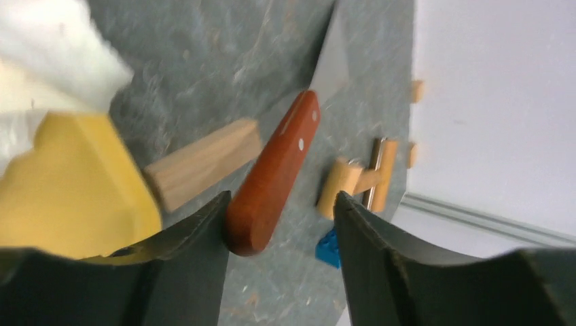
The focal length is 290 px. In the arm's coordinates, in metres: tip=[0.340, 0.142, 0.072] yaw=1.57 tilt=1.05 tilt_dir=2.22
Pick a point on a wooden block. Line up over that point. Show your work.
Wooden block: pixel (181, 176)
Going straight down, the gripper lands at: (275, 194)
Offset right in the image ≈ -0.019 m
Offset up in the image ≈ 0.004 m
Image right, in the arm's axes = (cos(yaw), sin(yaw)) = (cos(1.57), sin(1.57)) = (0.001, 1.000)
Image up, in the arm's axes = (-sin(yaw), cos(yaw)) = (-1.000, 0.001)
Move = offset right · image right + offset up · image up = -0.019 · (0.001, 1.000) + 0.004 · (-1.000, 0.001) = (-0.004, -0.019) m
New position = tip + move = (0.340, 0.142) + (-0.004, -0.019) = (0.336, 0.123) m
Distance to move = √((-0.004)² + (-0.019)²) = 0.019 m
Lined up before moving (within 0.02 m)? 0.019 < 0.02, so yes
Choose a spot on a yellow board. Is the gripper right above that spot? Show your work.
Yellow board: pixel (79, 210)
Going straight down, the gripper lands at: (275, 194)
Offset right in the image ≈ -0.070 m
Offset up in the image ≈ 0.004 m
Image right, in the arm's axes = (cos(yaw), sin(yaw)) = (cos(1.57), sin(1.57)) = (0.001, 1.000)
Image up, in the arm's axes = (-sin(yaw), cos(yaw)) = (-1.000, 0.001)
Move = offset right · image right + offset up · image up = -0.070 · (0.001, 1.000) + 0.004 · (-1.000, 0.001) = (-0.004, -0.070) m
New position = tip + move = (0.340, 0.142) + (-0.004, -0.070) = (0.336, 0.072) m
Distance to move = √((-0.004)² + (-0.070)²) = 0.070 m
Lined up (within 0.02 m)? 0.070 ≥ 0.02, so no
